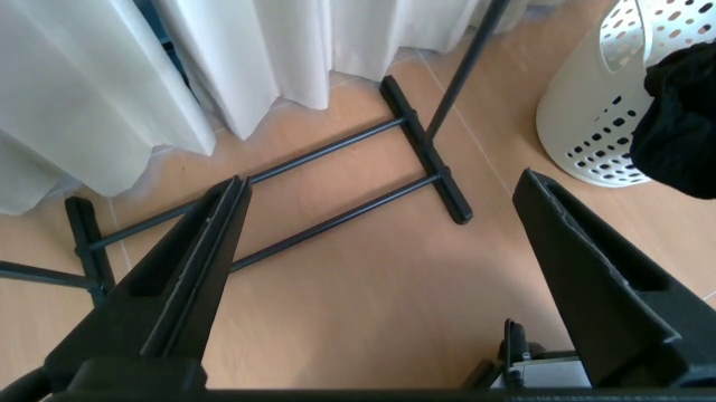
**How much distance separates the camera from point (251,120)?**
79.1 centimeters.

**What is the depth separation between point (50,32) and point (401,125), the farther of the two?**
39.7 centimeters.

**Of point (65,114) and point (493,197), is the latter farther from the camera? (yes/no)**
Yes.

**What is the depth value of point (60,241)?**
76.5 centimeters.

